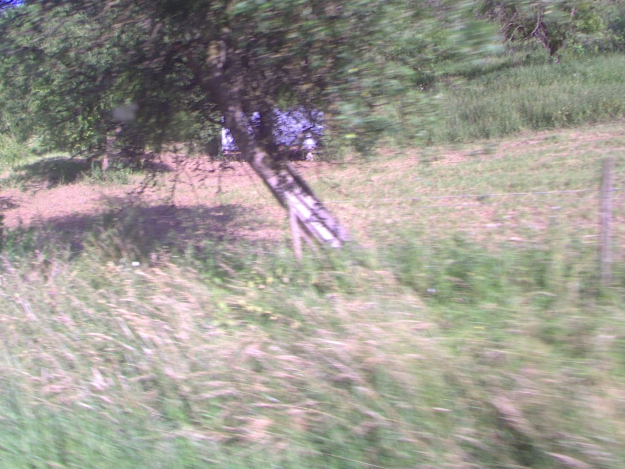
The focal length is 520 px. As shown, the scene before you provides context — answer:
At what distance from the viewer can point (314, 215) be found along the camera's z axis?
658cm

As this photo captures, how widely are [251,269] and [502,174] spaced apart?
1133 centimetres

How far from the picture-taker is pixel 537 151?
18145 mm

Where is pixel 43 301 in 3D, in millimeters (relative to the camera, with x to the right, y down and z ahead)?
(-2783, 672, 5124)

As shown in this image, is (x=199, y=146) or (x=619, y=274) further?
(x=199, y=146)

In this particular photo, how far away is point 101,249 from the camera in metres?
6.62

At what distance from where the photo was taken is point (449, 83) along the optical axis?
17.2 feet

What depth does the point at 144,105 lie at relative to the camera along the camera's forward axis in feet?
19.3

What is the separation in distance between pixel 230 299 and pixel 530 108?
2216cm

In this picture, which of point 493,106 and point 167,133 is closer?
point 167,133

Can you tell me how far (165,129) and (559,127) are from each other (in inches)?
803

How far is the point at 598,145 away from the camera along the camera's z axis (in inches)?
685

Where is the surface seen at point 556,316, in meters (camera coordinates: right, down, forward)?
(2.00, 0.65, 4.62)

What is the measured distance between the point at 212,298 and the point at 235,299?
0.56 metres

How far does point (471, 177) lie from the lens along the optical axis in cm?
1587

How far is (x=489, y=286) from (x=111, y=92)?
14.4 ft

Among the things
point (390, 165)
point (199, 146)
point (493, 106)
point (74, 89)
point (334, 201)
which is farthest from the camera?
point (493, 106)

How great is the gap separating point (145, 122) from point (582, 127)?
67.8ft

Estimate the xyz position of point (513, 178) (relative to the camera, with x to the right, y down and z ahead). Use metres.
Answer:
(5.13, -1.40, 14.16)

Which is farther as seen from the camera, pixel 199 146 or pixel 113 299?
pixel 199 146

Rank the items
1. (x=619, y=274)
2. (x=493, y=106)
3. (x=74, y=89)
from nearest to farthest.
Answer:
(x=619, y=274), (x=74, y=89), (x=493, y=106)

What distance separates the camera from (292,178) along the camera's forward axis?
664 cm

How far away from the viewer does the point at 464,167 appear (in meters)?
17.3
